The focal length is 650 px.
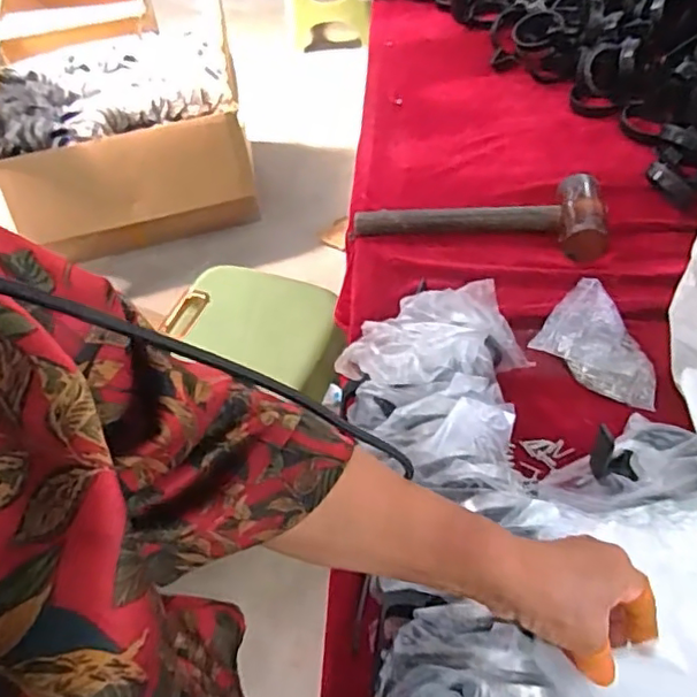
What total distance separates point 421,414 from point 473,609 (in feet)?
0.504

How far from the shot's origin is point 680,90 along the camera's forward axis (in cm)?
87.2

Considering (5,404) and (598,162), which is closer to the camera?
(5,404)

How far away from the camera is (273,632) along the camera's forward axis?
3.877ft

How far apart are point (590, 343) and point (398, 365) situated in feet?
0.814

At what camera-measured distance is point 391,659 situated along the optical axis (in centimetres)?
43.6

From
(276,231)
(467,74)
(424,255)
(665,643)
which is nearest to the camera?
(665,643)

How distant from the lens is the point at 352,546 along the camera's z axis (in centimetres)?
38.2

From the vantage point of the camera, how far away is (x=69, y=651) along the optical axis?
0.621ft

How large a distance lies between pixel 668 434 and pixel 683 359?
0.085 m

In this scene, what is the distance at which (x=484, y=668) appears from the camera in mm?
417

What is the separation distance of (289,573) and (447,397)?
0.818m

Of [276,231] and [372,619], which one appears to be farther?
[276,231]

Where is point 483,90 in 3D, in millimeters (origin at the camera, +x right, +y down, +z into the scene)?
(211, -403, 1011)

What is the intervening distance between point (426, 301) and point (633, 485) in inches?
9.43

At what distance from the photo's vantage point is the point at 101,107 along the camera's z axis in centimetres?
170.9

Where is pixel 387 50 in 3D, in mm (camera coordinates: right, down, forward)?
(66, -514, 1116)

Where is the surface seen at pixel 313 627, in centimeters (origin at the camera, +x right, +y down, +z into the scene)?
(-6.4, 50.8, 118.1)

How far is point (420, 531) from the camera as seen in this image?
375 mm

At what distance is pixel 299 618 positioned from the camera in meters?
1.192

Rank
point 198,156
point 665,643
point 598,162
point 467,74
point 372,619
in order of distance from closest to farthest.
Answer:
point 665,643, point 372,619, point 598,162, point 467,74, point 198,156

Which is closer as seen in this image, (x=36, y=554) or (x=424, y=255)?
(x=36, y=554)

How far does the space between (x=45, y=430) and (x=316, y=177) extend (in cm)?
192.0
